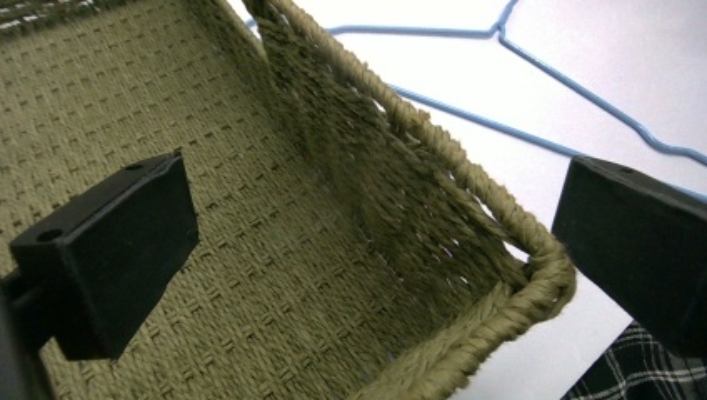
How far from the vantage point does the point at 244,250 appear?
0.662 feet

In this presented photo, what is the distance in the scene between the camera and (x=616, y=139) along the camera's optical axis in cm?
25.8

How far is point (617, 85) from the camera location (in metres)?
0.288

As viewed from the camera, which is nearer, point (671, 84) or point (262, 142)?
point (262, 142)

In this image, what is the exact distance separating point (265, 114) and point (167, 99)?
0.073 meters

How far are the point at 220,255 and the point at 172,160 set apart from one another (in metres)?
0.131

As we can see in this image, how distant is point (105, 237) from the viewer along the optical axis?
60 mm

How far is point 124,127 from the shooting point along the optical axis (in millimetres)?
242

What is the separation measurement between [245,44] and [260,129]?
0.177 ft

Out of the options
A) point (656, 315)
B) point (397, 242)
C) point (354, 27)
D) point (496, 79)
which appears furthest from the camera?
point (354, 27)

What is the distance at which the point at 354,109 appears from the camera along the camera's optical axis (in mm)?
146

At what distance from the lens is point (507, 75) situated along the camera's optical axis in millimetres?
287

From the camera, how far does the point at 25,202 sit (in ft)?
0.689

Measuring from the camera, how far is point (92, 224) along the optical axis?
2.26 inches

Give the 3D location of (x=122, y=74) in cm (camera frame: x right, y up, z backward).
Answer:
(-17.1, 9.4, -26.7)

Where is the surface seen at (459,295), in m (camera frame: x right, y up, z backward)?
(0.043, -0.039, -0.146)

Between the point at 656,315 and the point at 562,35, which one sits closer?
the point at 656,315

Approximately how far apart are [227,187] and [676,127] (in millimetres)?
324

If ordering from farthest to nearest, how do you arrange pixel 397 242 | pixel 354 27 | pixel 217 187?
pixel 354 27
pixel 217 187
pixel 397 242

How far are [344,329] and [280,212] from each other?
0.251 ft

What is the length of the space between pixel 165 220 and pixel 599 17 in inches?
16.27

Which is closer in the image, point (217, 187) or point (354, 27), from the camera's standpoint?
point (217, 187)

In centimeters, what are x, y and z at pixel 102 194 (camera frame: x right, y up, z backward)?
(-4.6, 0.1, -6.6)
